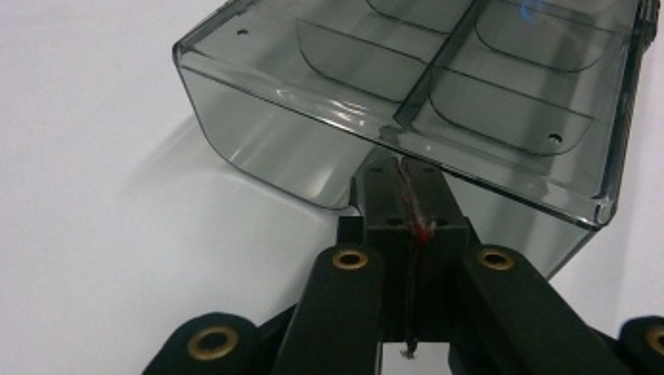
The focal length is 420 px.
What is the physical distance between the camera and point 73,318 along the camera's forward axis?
0.416 ft

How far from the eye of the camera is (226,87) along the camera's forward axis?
118 mm

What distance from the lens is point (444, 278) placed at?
0.08 meters

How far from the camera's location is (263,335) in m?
0.06

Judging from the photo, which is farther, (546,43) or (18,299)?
(546,43)

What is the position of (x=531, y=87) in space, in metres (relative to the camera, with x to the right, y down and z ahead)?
(0.089, -0.045, 0.178)

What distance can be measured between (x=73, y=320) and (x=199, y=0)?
175 millimetres

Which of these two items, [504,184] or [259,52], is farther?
[259,52]

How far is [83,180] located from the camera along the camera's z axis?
6.20 inches

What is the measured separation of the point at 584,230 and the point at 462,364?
4.1 cm

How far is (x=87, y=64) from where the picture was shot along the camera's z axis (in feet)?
0.65

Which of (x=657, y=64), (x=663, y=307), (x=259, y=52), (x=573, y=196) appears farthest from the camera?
(x=657, y=64)

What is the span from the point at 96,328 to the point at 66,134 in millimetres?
86

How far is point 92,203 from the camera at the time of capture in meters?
0.15

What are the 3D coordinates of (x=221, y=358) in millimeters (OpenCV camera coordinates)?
(-15, 23, 56)

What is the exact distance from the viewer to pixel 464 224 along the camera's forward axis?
7.4 centimetres

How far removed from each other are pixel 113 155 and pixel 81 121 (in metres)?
0.03

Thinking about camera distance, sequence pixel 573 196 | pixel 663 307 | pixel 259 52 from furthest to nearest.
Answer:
pixel 259 52, pixel 663 307, pixel 573 196

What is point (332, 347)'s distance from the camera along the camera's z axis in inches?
2.13

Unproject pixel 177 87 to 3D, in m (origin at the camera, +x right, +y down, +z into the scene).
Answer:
(-0.068, -0.044, 0.187)

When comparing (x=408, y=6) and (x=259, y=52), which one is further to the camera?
(x=408, y=6)

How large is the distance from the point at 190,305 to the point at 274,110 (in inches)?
2.51

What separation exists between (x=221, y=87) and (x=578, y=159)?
11.9 cm
